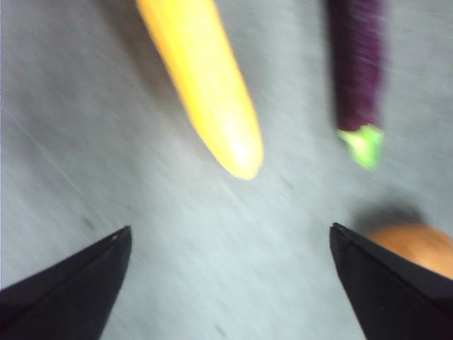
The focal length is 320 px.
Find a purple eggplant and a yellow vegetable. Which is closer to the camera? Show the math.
Purple eggplant: at (356, 20), depth ~ 23.4 cm
Yellow vegetable: at (185, 27), depth ~ 18.9 cm
Comparison: 18.9 < 23.4
Closer to the camera: yellow vegetable
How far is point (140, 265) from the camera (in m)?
0.223
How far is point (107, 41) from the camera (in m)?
0.208
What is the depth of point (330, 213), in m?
0.273
